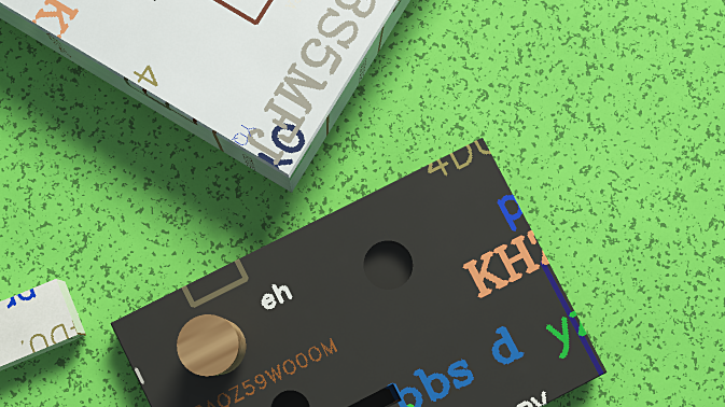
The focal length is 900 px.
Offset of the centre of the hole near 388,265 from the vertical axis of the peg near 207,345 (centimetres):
6.6 centimeters
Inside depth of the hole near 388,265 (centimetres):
0.5 centimeters
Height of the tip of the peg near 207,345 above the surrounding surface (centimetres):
2.9 centimeters
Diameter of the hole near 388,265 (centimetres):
1.7 centimeters
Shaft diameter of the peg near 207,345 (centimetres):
1.9 centimeters
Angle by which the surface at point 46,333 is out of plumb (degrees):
90°
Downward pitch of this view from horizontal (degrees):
80°
